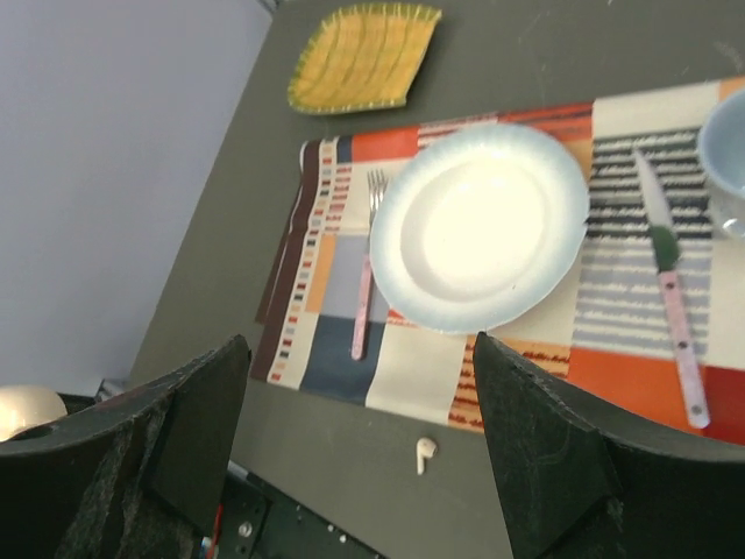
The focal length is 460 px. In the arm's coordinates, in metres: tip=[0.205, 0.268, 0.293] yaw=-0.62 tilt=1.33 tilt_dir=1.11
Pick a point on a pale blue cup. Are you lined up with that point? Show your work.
Pale blue cup: at (723, 133)
Spot straight below the gripper: (548, 425)
Offset right in the picture ≈ 0.152 m
Offset up in the picture ≈ 0.165 m
Picture right, in the arm's axes = (cos(yaw), sin(yaw)) = (cos(-0.62), sin(-0.62)) = (0.814, -0.581)
Picture up, in the arm's axes = (-sin(yaw), cos(yaw)) = (0.581, 0.814)
Move = offset right * picture right + offset up * picture up = 0.152 * (0.814, -0.581) + 0.165 * (0.581, 0.814) = (0.220, 0.046) m
New position = tip + move = (0.205, 0.268) + (0.220, 0.046) = (0.425, 0.314) m
Length of the move = sqrt(0.220^2 + 0.046^2) = 0.225 m
Lined up (within 0.02 m)? 0.225 >= 0.02, so no
